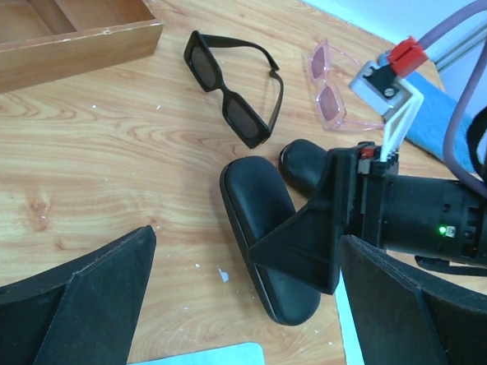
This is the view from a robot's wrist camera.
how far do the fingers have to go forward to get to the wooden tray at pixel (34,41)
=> 176 mm
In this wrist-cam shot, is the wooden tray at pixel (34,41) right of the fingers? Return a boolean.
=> false
